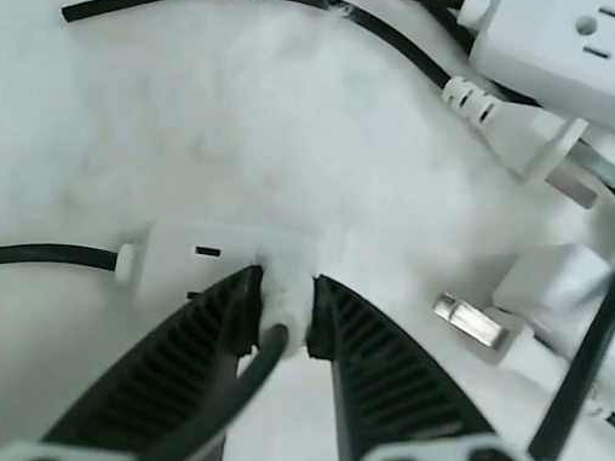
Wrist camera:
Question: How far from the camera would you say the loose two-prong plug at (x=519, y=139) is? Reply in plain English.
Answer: The distance between the camera and the loose two-prong plug at (x=519, y=139) comes out to 15.2 centimetres.

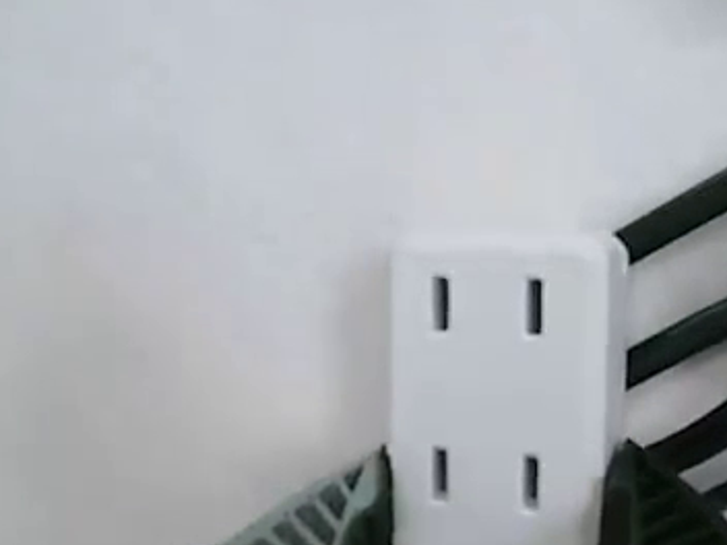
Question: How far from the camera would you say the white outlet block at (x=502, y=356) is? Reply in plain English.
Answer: The distance between the camera and the white outlet block at (x=502, y=356) comes out to 11.9 centimetres.

